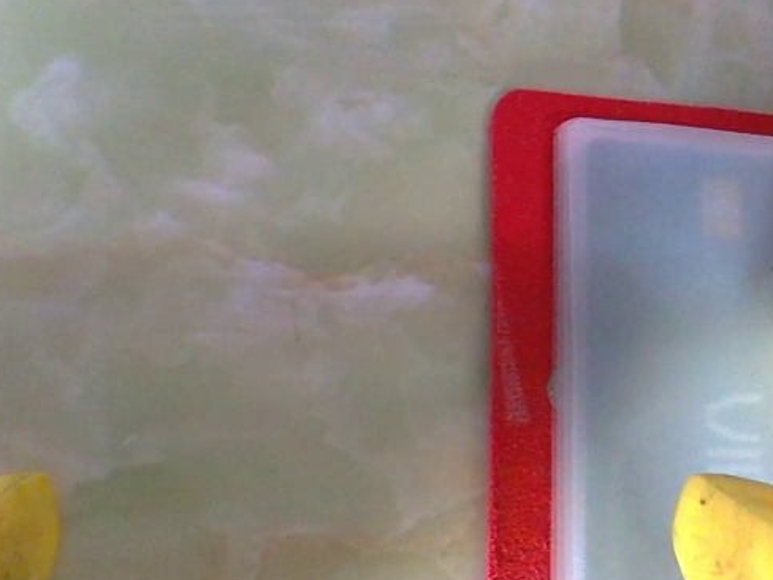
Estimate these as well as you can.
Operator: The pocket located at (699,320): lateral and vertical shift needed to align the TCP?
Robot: Go 61 mm right and 10 mm up.
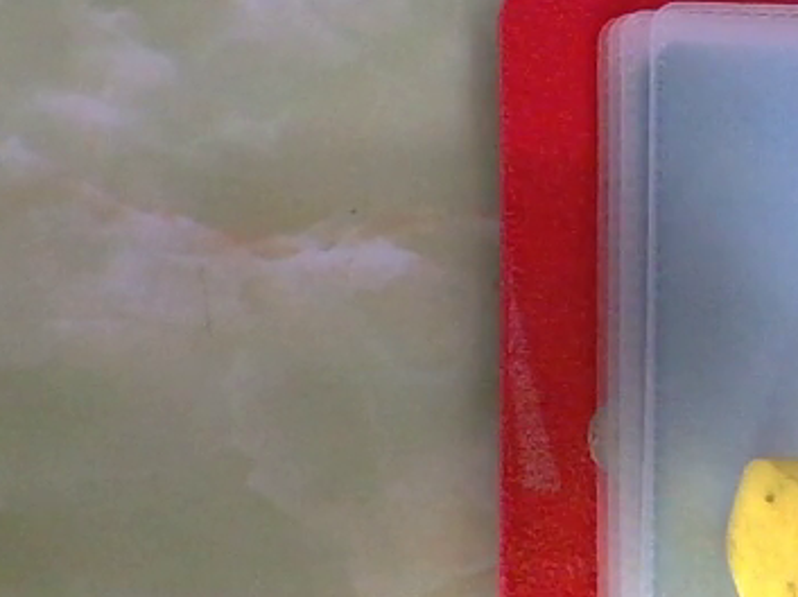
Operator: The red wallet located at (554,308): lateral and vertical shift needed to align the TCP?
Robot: Go 30 mm right and 8 mm up.
